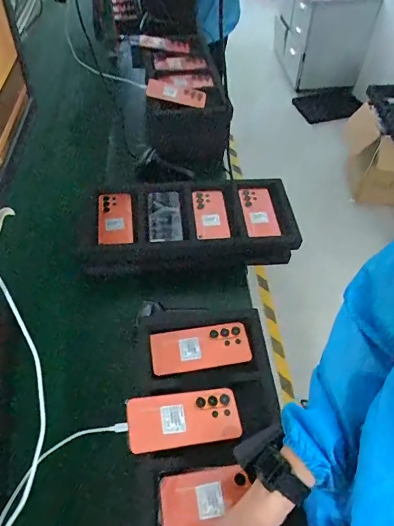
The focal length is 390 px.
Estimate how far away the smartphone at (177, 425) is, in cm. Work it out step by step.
Edges: (127, 427), (238, 414)
Actual span across the view ≈ 17.3 cm
Span in pixels = √((238 − 127)² + (427 − 414)²) = 112 px
Depth = focal length × actual span / span in pixels = 390 × 17.3 / 112 = 60.2 cm
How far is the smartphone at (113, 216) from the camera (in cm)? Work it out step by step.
Edges: (115, 193), (115, 244)
Actual span across the view ≈ 12.0 cm
Span in pixels = 244 − 193 = 51 px
Depth = focal length × actual span / span in pixels = 390 × 12.0 / 51 = 91.8 cm
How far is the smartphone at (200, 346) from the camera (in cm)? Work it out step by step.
Edges: (150, 356), (249, 342)
Actual span across the view ≈ 17.4 cm
Span in pixels = √((249 − 150)² + (356 − 342)²) = 100 px
Depth = focal length × actual span / span in pixels = 390 × 17.4 / 100 = 67.9 cm
